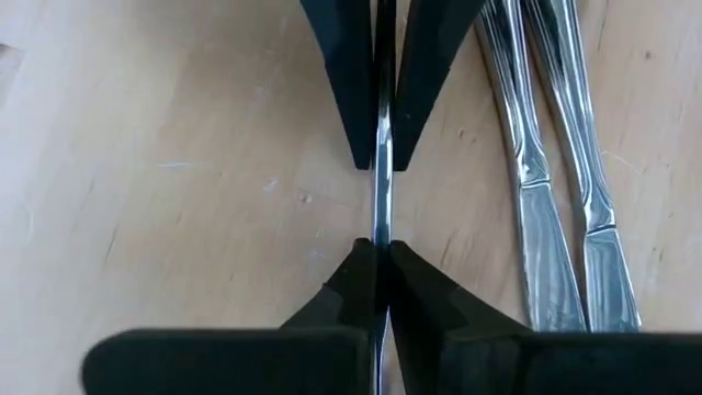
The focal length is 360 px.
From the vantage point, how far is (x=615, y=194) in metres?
0.130

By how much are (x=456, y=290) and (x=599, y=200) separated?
8.9 centimetres

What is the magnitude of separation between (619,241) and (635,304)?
0.075ft

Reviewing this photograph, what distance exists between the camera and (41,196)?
0.345ft

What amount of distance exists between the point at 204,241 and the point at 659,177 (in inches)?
6.51

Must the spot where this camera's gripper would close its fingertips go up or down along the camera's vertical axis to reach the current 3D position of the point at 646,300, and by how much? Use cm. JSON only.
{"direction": "down", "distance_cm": 2.0}

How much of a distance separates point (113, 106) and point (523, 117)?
0.442 feet

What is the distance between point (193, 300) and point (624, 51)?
0.582 ft

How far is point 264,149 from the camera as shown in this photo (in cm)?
11.5

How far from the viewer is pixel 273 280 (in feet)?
0.370

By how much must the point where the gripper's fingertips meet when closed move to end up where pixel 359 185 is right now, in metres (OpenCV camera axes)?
(-0.007, -0.021, 0.009)

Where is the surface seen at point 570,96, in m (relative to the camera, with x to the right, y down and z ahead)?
(0.079, -0.035, 0.127)

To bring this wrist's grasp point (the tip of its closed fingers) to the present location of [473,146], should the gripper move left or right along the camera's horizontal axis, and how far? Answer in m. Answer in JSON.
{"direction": "right", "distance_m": 0.033}

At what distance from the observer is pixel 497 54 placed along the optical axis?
0.406 ft

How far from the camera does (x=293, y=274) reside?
114 millimetres

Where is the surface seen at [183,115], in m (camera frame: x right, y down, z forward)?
(-0.052, -0.025, 0.112)

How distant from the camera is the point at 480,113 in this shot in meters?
0.125

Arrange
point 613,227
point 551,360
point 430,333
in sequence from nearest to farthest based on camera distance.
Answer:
point 551,360, point 430,333, point 613,227

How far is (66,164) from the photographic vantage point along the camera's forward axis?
10.7 centimetres

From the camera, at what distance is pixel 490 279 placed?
0.122m

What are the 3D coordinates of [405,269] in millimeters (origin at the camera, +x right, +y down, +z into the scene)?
(13, 17, 83)

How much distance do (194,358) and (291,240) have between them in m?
0.080

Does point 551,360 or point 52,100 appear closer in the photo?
point 551,360

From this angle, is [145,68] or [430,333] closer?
[430,333]

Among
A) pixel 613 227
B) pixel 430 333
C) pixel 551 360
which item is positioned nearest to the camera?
pixel 551 360

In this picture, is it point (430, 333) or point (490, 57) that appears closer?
point (430, 333)

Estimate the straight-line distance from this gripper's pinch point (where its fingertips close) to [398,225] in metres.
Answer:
0.014
